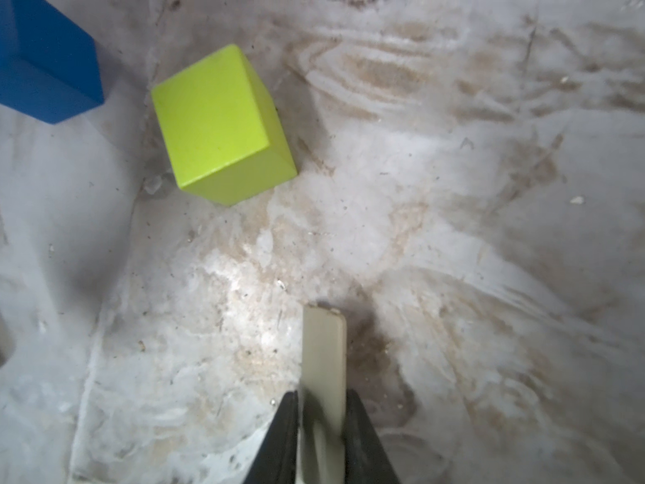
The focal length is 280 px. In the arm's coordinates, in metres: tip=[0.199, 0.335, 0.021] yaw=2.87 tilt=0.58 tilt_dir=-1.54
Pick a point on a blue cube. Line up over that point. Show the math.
Blue cube: at (23, 60)
Where the gripper would land: (316, 406)
Offset right in the image ≈ -0.094 m
Offset up in the image ≈ 0.109 m
Image right, in the arm's axes = (cos(yaw), sin(yaw)) = (cos(2.87), sin(2.87)) = (-0.963, 0.268)
Image up, in the arm's axes = (-sin(yaw), cos(yaw)) = (-0.268, -0.963)
Move = offset right × image right + offset up × image up = -0.094 × (-0.963, 0.268) + 0.109 × (-0.268, -0.963) = (0.061, -0.130) m
New position = tip + move = (0.199, 0.335) + (0.061, -0.130) = (0.260, 0.205) m
Length of the move = √(0.061² + (-0.130)²) = 0.144 m
Lined up already (within 0.02 m)? 0.144 ≥ 0.02, so no
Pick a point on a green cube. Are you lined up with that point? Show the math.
Green cube: at (221, 125)
Where the gripper would land: (316, 406)
Offset right in the image ≈ -0.021 m
Offset up in the image ≈ 0.080 m
Image right, in the arm's axes = (cos(yaw), sin(yaw)) = (cos(2.87), sin(2.87)) = (-0.963, 0.268)
Image up, in the arm's axes = (-sin(yaw), cos(yaw)) = (-0.268, -0.963)
Move = offset right × image right + offset up × image up = -0.021 × (-0.963, 0.268) + 0.080 × (-0.268, -0.963) = (-0.001, -0.083) m
New position = tip + move = (0.199, 0.335) + (-0.001, -0.083) = (0.198, 0.252) m
Length of the move = √((-0.001)² + (-0.083)²) = 0.083 m
Lined up (within 0.02 m)? 0.083 ≥ 0.02, so no
